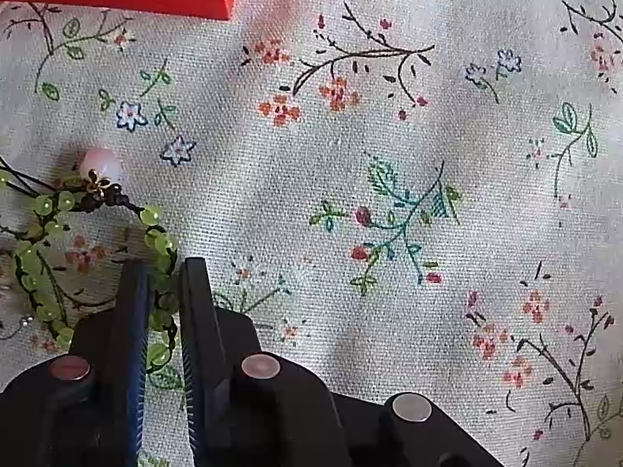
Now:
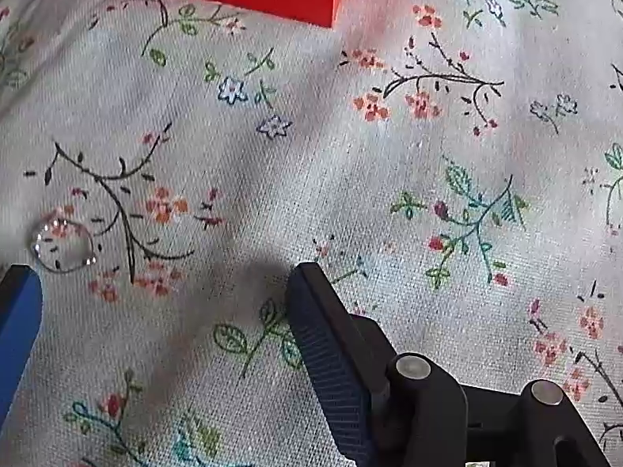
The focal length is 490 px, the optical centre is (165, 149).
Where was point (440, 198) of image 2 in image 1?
[362, 202]
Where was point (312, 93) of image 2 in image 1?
[213, 104]
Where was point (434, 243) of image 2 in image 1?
[357, 253]
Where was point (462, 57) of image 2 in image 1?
[383, 25]
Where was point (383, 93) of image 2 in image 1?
[292, 89]
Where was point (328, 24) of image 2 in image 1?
[224, 16]
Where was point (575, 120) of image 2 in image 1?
[518, 80]
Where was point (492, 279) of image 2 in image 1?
[423, 279]
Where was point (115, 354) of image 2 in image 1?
hidden
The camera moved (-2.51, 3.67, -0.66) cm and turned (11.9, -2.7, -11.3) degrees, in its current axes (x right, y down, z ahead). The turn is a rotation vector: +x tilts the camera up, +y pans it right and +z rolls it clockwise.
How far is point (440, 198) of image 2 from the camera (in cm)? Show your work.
In image 1: (362, 202)
Lens distortion: too large to triangulate
Estimated depth ≈ 12.3 cm
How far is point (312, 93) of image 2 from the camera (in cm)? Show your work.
In image 1: (213, 104)
Lens distortion: small
With the camera's turn undone = (213, 104) rotated by (-11.9, 2.7, 11.3) degrees = (235, 218)
Shift in y = 218 − 93 = 125 px
Pixels from centre = 218 − 149 = 69 px
Depth = (focal length × move down − pixels from centre × move ahead) / shift = (490 × 3.67 − 69 × (-0.66)) / 125 = (1798.3 − (-45.54)) / 125 = 1843.84 / 125 = 14.8 cm
